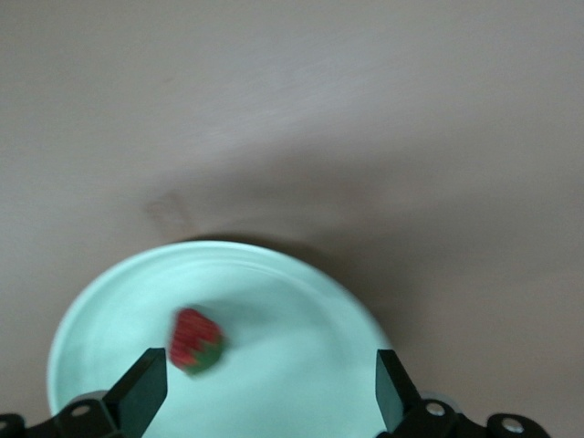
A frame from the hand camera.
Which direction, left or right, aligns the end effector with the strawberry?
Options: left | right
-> left
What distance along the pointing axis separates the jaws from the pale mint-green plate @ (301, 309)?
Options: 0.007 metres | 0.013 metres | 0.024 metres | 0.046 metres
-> 0.046 metres
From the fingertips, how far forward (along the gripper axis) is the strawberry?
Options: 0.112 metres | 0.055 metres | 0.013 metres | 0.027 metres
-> 0.027 metres
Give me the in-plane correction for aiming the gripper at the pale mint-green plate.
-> Right by 0.014 metres, up by 0.007 metres
